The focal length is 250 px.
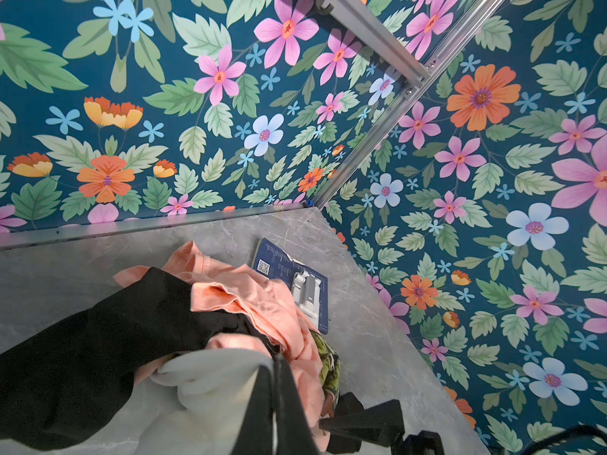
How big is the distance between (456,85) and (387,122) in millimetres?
149

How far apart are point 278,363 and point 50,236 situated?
429mm

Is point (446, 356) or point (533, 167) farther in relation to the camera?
point (446, 356)

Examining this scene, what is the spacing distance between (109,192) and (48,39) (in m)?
0.20

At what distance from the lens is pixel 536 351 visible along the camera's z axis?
582 millimetres

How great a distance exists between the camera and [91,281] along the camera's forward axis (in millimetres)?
316

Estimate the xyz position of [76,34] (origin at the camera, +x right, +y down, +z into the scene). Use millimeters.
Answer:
(-214, -170, 219)

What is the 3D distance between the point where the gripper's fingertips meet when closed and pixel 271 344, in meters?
0.25

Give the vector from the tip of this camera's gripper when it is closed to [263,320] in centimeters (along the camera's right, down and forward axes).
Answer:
(-4.1, 5.9, 22.6)

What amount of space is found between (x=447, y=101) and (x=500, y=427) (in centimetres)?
71.3

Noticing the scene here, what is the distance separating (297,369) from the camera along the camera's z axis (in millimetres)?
317

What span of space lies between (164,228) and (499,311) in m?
0.73

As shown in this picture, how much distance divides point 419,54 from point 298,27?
1.101 ft

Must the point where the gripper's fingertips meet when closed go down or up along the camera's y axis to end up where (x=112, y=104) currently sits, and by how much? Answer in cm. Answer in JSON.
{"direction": "up", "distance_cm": 18.8}

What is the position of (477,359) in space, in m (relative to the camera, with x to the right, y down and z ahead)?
(0.409, 0.295, 0.650)

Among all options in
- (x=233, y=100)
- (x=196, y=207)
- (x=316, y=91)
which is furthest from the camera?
(x=196, y=207)

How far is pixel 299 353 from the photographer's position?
0.34m

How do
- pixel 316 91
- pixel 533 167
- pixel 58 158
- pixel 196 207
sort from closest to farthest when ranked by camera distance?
pixel 58 158 < pixel 316 91 < pixel 196 207 < pixel 533 167

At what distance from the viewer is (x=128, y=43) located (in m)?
0.25

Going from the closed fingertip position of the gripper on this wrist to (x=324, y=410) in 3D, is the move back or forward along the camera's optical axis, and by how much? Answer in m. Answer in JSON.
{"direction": "forward", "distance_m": 0.253}

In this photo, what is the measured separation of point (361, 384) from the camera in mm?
493

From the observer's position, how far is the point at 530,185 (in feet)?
1.81

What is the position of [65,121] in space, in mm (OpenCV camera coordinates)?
(-268, -113, 261)

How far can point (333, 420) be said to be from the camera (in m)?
0.25

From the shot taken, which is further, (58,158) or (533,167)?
(533,167)

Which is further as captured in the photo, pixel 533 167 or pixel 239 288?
pixel 533 167

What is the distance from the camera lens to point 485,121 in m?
0.58
